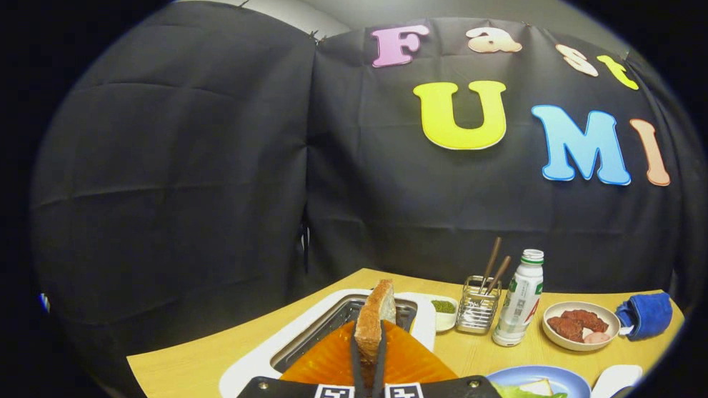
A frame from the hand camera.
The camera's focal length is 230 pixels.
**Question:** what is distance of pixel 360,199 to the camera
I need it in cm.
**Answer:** around 82.2 cm

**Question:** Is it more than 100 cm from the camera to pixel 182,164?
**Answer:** no

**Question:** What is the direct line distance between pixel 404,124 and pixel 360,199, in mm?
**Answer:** around 343 mm

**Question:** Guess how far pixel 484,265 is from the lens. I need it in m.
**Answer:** around 0.586 m

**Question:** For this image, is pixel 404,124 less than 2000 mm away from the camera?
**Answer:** yes

